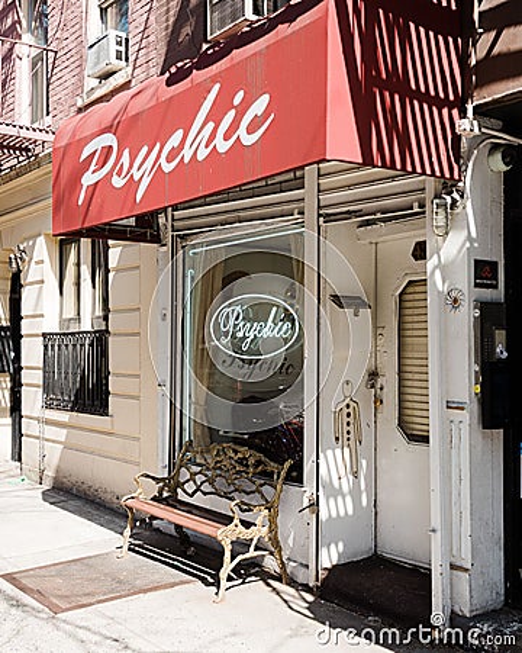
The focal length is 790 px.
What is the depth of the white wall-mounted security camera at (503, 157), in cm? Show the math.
Endpoints: (487, 157), (516, 157)
Actual span ≈ 18.2 cm
Span in the image = 516 - 487 = 29 px
Depth = focal length · actual span / span in the image = 790 · 18.2 / 29 = 495.8 cm
